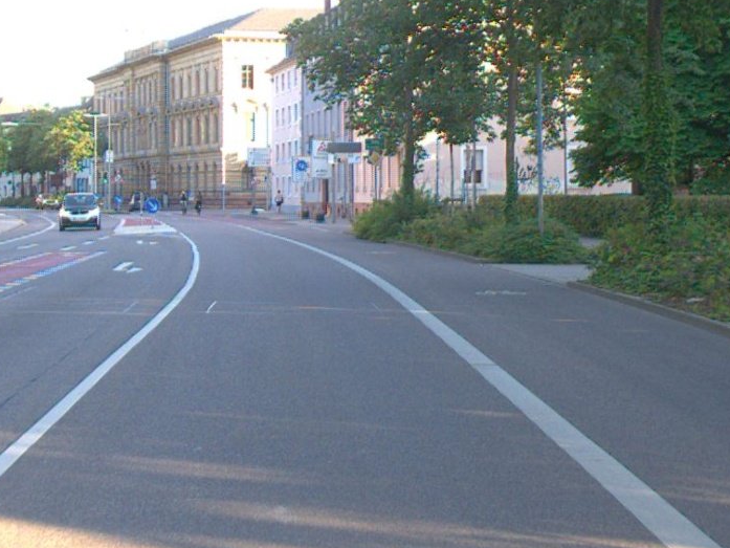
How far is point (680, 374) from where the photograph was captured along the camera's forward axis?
15.0m

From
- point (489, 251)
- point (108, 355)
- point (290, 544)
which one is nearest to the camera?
point (290, 544)

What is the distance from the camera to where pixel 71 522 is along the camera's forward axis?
8049 millimetres

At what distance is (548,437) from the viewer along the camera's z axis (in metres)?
11.0

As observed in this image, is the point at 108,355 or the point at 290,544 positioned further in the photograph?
the point at 108,355

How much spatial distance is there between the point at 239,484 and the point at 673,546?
2.47 m

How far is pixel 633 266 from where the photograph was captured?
26.9 meters

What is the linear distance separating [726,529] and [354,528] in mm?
1757

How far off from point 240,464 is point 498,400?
351 centimetres

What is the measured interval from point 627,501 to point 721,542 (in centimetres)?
100

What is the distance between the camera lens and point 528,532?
7904 mm

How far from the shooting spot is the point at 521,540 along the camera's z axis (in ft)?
25.2

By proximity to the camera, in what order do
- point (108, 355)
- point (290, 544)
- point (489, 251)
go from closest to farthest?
point (290, 544)
point (108, 355)
point (489, 251)

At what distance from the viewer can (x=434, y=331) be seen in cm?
1901

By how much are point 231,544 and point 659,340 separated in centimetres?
1141

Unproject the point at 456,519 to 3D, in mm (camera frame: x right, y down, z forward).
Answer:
(436, 1120, 8195)

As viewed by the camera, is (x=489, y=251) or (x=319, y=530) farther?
(x=489, y=251)

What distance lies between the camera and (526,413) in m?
12.1

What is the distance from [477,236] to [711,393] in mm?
29745

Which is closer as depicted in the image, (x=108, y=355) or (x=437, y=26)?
(x=108, y=355)

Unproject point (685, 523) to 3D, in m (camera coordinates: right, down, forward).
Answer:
(1.54, 1.14, 8.19)

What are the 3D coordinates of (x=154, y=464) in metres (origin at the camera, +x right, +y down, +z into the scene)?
(-1.20, 1.03, 9.72)

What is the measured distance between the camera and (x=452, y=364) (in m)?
15.5
